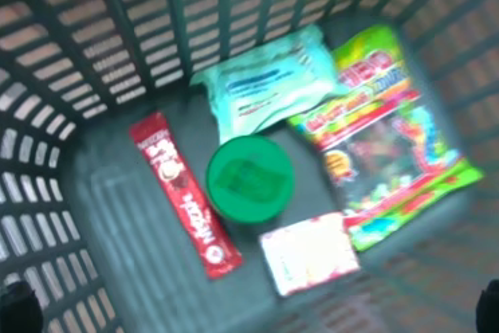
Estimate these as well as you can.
Tell me the sideways distance I'd have to cover to line up with the teal packet. Use cm.
Right: 0.5 cm.

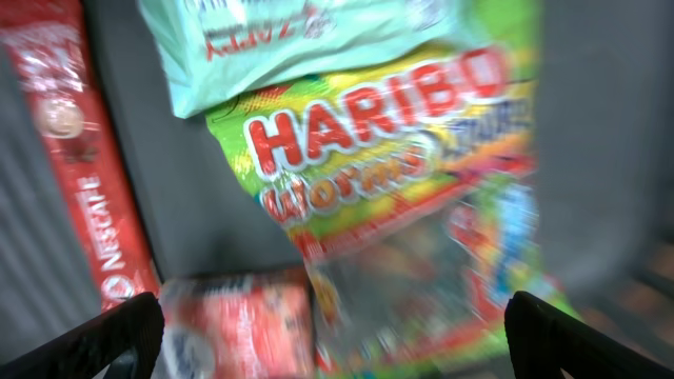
Tell me the sideways distance I'd have to cover to line up with the teal packet. Use cm.
Left: 3.8 cm.

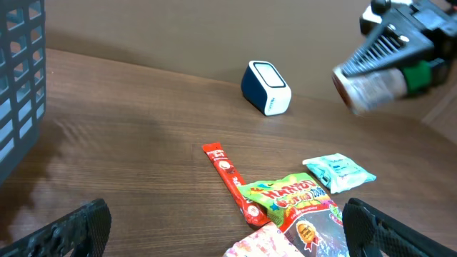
Tell me the sideways distance I'd have to cover to line up with the teal packet. Use cm.
Right: 18.4 cm.

